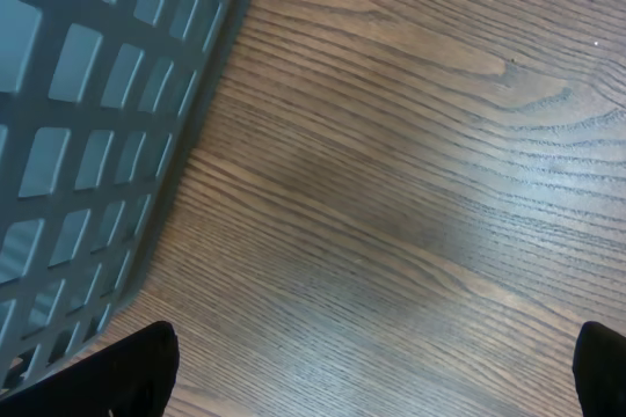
### How far in the gripper's pointing direction does the grey plastic basket seen at (111, 63) lie beyond the fingertips? Use centimeters.
8.2 centimetres

### Side of the grey plastic basket seen at (111, 63) with respect to the end effector: left or right?
Left

### Vertically, in the gripper's view, how far is the grey plastic basket seen at (111, 63) from the jaws' center line? Use centimeters.
6.0 centimetres up

